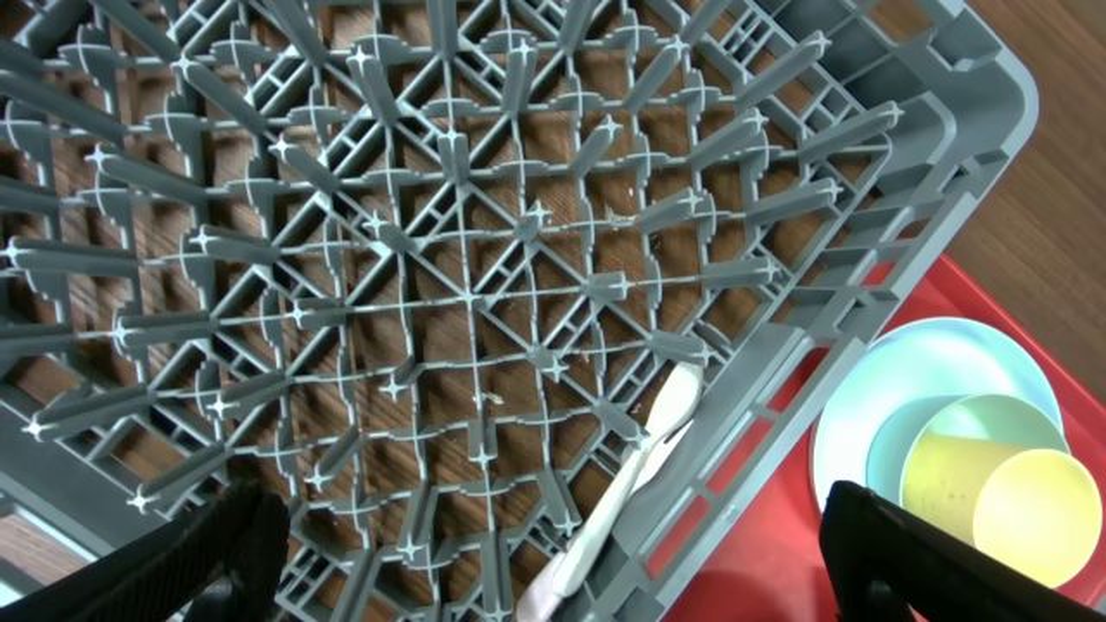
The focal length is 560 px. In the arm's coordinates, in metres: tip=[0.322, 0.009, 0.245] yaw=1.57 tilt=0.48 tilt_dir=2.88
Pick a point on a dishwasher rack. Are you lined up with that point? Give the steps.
Dishwasher rack: at (521, 260)
Spot straight below the gripper: (498, 369)
Offset right in the image ≈ 0.013 m
Offset up in the image ≈ 0.067 m
Image right, in the arm's axes = (cos(yaw), sin(yaw)) = (cos(1.57), sin(1.57)) = (0.001, 1.000)
Image up, in the arm's axes = (-sin(yaw), cos(yaw)) = (-1.000, 0.001)
Move = offset right * image right + offset up * image up = 0.013 * (0.001, 1.000) + 0.067 * (-1.000, 0.001) = (-0.067, 0.013) m
Target = tip + move = (0.322, 0.009) + (-0.067, 0.013) = (0.255, 0.022) m
Length of the move = sqrt((-0.067)^2 + 0.013^2) = 0.068 m
Lined up (within 0.02 m)? 0.068 >= 0.02, so no
